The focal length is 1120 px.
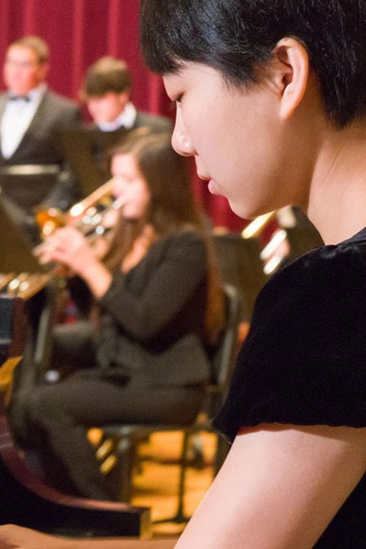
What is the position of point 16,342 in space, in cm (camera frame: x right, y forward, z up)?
(-22, 149, -9)

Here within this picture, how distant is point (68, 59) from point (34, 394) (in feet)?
15.0

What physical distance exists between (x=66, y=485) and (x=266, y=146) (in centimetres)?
292

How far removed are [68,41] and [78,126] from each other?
1.33 meters

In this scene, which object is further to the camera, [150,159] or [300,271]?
[150,159]

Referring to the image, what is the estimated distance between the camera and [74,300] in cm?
465

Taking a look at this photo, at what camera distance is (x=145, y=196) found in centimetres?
394

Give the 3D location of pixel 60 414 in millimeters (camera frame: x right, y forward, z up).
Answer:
(-403, 3701, -461)

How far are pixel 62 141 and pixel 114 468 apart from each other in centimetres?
189

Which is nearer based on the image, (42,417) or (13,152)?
(42,417)

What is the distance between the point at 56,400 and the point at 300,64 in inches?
114

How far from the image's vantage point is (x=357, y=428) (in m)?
0.85

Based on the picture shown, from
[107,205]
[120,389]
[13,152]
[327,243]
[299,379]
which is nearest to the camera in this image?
[299,379]

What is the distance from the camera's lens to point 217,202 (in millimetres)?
7208

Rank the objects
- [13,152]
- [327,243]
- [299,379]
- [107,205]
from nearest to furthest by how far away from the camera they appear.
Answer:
1. [299,379]
2. [327,243]
3. [107,205]
4. [13,152]

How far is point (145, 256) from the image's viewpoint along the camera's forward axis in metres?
3.82

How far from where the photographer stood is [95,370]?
152 inches

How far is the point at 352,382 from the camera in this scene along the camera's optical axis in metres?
0.84

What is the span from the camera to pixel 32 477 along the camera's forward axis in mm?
1465

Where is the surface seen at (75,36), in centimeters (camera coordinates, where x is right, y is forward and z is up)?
(-75, 780, 167)

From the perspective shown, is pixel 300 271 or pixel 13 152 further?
pixel 13 152

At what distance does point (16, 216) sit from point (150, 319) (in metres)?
1.36

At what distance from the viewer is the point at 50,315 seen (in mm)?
3985
